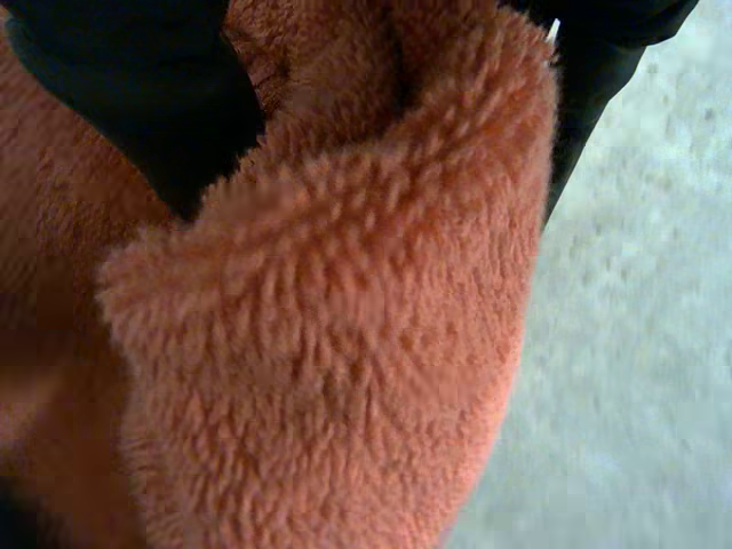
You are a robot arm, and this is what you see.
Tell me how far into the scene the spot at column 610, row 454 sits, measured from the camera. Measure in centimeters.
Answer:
It's roughly 50.1 centimeters from the lens.
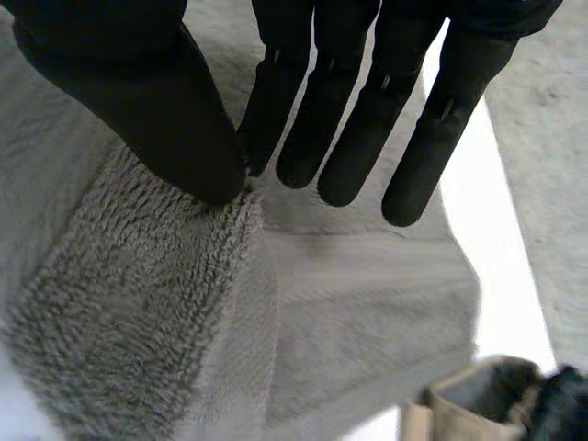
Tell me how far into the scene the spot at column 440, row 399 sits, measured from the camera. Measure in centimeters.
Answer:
It's roughly 20.3 centimeters from the lens.
